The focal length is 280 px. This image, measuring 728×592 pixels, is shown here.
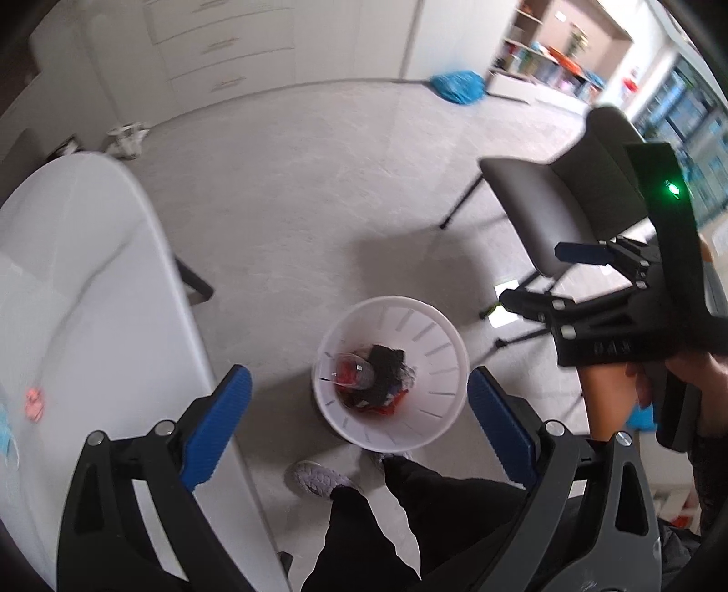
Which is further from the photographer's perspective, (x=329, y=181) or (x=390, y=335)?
(x=329, y=181)

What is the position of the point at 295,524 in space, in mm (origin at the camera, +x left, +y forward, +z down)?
(220, 702, 781)

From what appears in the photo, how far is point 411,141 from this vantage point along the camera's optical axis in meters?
1.35

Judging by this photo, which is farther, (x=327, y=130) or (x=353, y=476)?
(x=327, y=130)

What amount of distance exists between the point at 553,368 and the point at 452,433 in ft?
1.88

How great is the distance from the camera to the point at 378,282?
1034 millimetres

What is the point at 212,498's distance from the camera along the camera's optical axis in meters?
0.15

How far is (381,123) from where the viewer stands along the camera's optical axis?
1382 millimetres

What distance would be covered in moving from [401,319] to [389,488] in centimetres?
53.7

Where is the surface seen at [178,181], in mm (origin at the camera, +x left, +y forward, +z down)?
(924, 1120, -585)

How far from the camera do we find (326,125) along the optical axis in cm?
132.8

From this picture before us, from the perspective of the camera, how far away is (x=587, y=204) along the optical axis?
0.72 metres

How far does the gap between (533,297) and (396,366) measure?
0.45m

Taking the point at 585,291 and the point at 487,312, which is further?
the point at 585,291

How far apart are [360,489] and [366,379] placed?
50.5cm

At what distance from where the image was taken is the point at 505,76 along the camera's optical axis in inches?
59.53

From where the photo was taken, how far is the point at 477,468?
83.3 centimetres

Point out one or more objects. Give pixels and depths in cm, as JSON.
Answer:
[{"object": "bin", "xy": [436, 328], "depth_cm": 48.5}]
